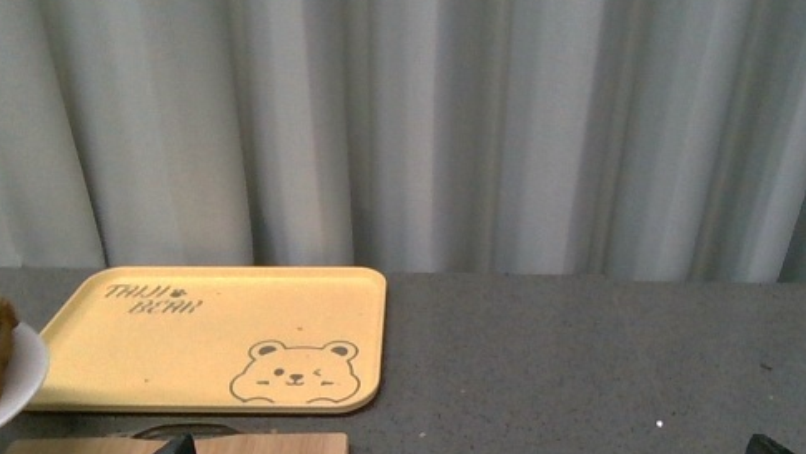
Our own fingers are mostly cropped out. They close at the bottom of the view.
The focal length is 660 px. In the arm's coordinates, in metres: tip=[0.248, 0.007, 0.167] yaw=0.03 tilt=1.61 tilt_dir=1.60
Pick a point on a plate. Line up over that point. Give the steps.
Plate: pixel (10, 394)
Going straight down, the gripper lands: below the picture
Error right in the picture: about -0.235 m
Error up in the picture: about 0.229 m
Picture right, in the arm's axes = (cos(yaw), sin(yaw)) = (cos(0.03), sin(0.03)) = (1.000, 0.030)
Picture up, in the arm's axes = (-sin(yaw), cos(yaw)) = (-0.030, 1.000)
Move = error right * picture right + error up * picture up = -0.235 * (1.000, 0.030) + 0.229 * (-0.030, 1.000) = (-0.242, 0.222) m
New position = tip + move = (0.248, 0.007) + (-0.242, 0.222) = (0.006, 0.229) m
Distance to move = sqrt((-0.242)^2 + 0.222^2) = 0.328 m
Lined up before the move (within 0.02 m)? 0.328 >= 0.02, so no
